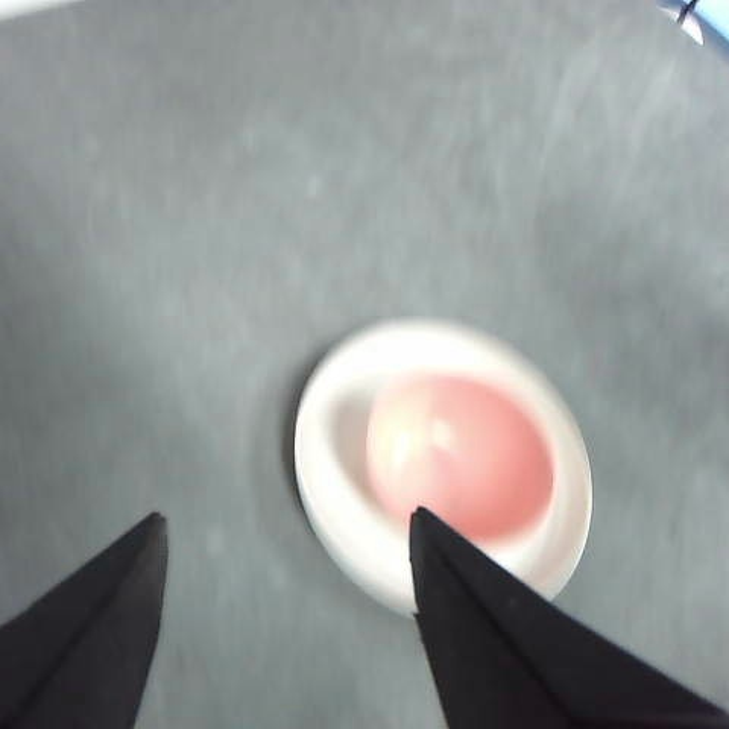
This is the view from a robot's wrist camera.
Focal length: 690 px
Relative to my gripper, is the blurred plate at pixel (324, 456) on the left or the right? right
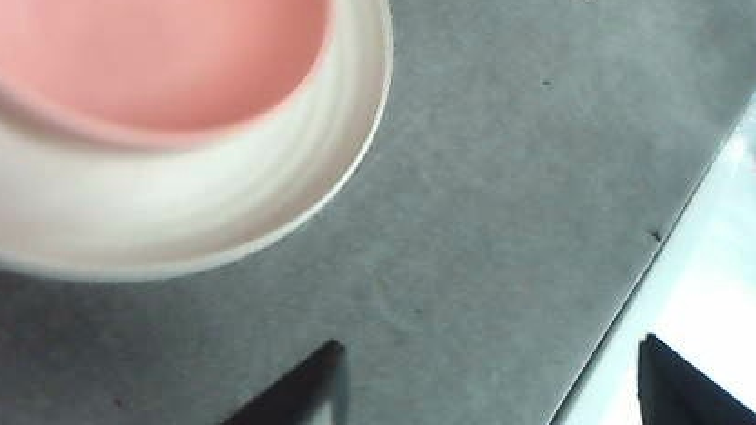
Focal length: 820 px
Relative to my gripper, is the plate at pixel (291, 191) on the left or the right? left
